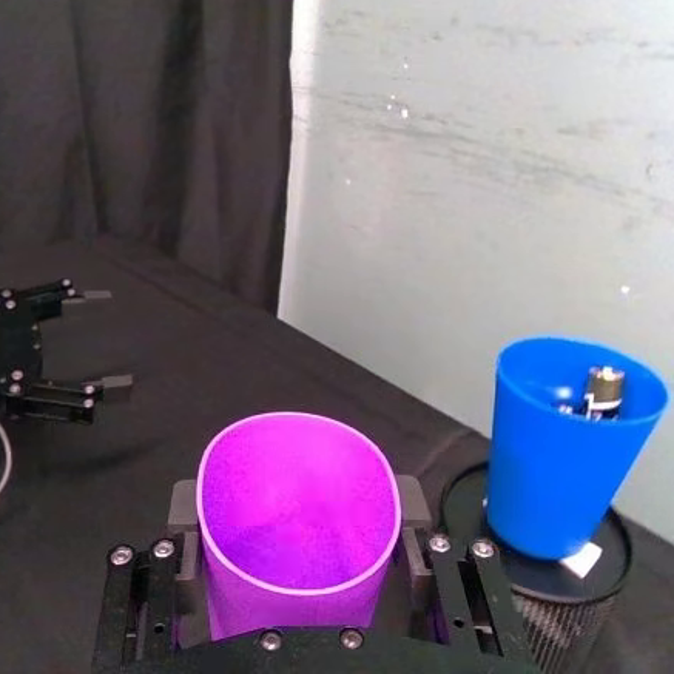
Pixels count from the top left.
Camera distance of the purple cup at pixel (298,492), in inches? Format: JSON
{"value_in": 6.8}

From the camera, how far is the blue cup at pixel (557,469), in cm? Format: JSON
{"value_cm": 23.3}

